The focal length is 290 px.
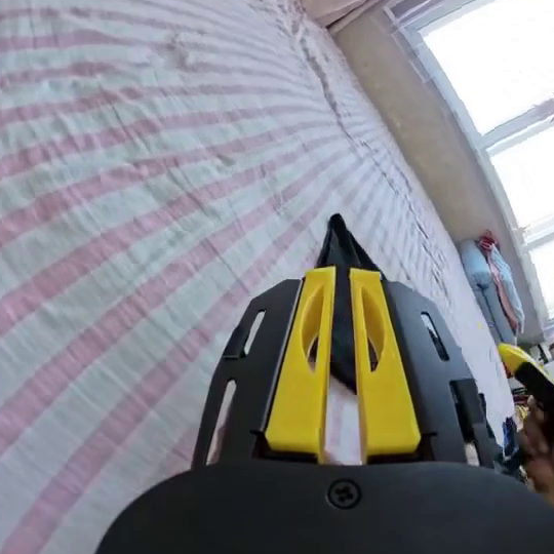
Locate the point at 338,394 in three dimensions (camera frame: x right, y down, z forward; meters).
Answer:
(0.057, 0.117, 0.268)

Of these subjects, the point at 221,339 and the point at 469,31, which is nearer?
the point at 221,339

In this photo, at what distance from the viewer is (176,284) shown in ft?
0.65

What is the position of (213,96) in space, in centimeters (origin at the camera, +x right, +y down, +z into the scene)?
(-8.4, -21.3, 30.9)

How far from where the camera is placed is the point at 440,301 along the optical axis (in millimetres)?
710

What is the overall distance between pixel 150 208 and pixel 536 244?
2.46 meters

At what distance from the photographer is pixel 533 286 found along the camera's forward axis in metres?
1.61

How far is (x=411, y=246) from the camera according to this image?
0.70 m

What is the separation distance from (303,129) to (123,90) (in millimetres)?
333

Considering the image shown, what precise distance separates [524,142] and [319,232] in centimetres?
206.3

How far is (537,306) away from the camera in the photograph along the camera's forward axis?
162.2cm

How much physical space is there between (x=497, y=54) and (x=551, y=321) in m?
2.21

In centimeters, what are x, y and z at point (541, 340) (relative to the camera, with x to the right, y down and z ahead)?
(215.1, 55.6, 169.1)

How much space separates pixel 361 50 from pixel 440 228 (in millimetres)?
1151

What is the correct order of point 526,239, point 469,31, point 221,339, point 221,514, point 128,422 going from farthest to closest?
point 526,239, point 469,31, point 221,339, point 128,422, point 221,514

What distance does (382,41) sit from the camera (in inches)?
49.70

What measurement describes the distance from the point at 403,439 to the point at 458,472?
1.6 centimetres

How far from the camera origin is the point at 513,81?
1.14 m

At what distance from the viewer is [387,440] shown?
59mm

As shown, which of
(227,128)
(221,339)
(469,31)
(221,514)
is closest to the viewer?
(221,514)

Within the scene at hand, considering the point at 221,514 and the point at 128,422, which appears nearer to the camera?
the point at 221,514

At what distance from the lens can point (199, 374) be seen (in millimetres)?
181

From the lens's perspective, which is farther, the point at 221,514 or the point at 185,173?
the point at 185,173
